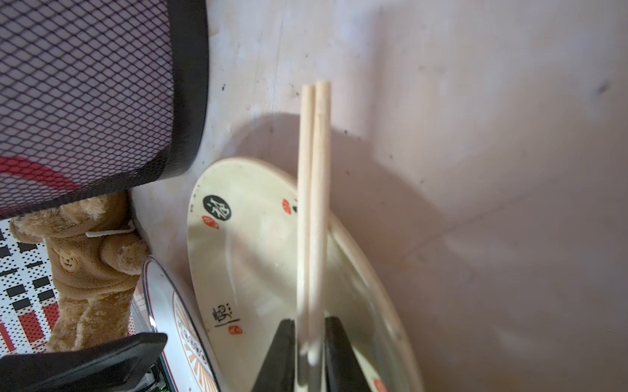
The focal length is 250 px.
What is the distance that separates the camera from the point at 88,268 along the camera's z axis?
12.97 inches

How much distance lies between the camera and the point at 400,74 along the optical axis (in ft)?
0.234

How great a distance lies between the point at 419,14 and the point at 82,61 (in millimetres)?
129

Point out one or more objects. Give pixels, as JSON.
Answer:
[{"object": "disposable chopsticks", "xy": [314, 210]}]

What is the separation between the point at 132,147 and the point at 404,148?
147 millimetres

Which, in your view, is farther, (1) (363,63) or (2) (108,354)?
(2) (108,354)

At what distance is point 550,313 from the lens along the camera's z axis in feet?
0.202

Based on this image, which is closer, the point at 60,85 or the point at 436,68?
the point at 436,68

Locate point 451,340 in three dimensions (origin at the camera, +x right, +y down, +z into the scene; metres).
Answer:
(0.042, 0.041, 0.078)

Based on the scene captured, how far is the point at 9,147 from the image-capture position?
10.2cm

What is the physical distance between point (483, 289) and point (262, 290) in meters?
0.109

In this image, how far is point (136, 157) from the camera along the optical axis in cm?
15.0

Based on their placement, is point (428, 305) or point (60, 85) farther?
point (60, 85)

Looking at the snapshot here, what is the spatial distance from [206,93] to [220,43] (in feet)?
0.090

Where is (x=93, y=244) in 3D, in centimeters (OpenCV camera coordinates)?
(-29.2, 6.0, 32.4)

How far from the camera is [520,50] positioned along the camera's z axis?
0.055 metres

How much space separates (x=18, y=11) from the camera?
8.5 centimetres

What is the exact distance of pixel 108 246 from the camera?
0.325 meters
